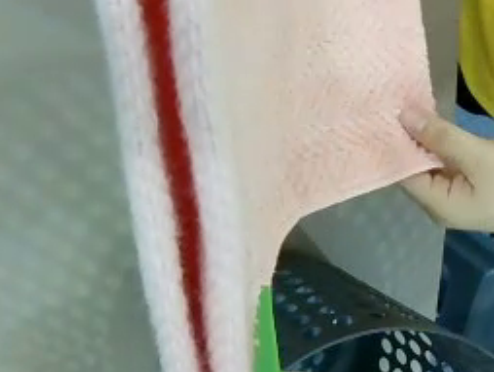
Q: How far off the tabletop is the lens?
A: It's 51 cm up.
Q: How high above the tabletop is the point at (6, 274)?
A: Its height is 0 cm.
